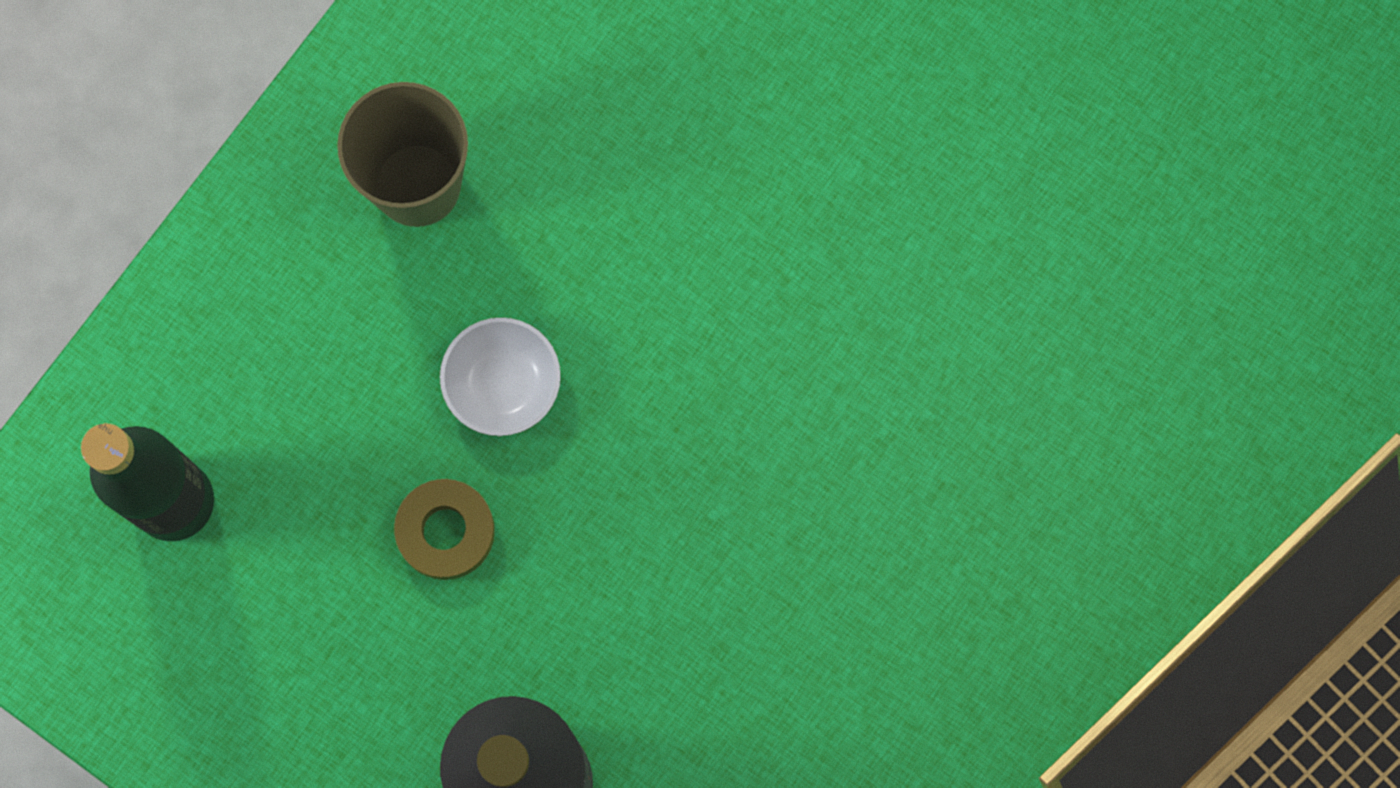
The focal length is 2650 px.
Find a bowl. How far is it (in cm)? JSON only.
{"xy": [500, 376], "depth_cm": 192.8}
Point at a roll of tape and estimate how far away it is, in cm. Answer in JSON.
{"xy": [434, 502], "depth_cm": 189.5}
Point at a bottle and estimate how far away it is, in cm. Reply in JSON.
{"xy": [148, 481], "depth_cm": 174.7}
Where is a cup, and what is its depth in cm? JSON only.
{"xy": [405, 151], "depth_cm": 195.9}
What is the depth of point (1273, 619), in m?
1.773
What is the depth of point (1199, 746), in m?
1.832
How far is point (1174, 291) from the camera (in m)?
1.948
